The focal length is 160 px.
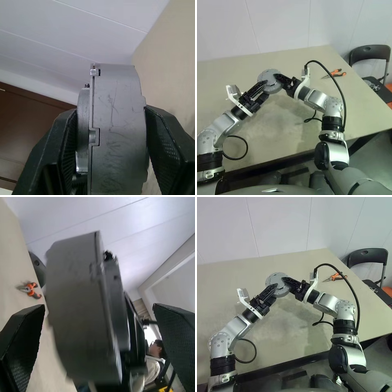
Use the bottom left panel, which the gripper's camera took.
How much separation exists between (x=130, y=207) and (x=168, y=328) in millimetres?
917

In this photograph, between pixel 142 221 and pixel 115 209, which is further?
pixel 142 221

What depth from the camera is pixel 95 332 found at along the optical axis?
7.3 cm

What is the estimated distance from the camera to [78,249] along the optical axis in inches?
3.19

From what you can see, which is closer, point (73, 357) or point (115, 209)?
point (73, 357)

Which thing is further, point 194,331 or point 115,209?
point 115,209

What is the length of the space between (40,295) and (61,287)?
0.467 metres

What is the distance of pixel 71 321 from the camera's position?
73 millimetres

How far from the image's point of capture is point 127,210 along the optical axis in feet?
2.857

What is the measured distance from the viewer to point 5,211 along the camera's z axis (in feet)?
1.730

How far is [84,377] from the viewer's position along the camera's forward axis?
81 millimetres

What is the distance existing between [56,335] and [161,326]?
0.206 feet

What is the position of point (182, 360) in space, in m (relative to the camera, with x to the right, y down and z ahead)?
(0.040, 0.031, 0.076)

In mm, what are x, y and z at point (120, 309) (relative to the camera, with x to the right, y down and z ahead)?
(13, 9, 92)

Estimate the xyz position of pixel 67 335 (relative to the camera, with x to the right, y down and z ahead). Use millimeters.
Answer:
(-14, 19, 73)

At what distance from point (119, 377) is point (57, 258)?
71 millimetres

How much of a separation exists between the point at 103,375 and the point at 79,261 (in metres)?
0.058

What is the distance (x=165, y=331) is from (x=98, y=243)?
61mm

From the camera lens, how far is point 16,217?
0.631m

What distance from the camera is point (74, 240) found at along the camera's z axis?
0.281ft

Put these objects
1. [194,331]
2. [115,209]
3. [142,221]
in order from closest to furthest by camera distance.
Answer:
[194,331], [115,209], [142,221]

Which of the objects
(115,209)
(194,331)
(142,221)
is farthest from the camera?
(142,221)

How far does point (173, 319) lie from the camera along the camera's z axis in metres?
0.084
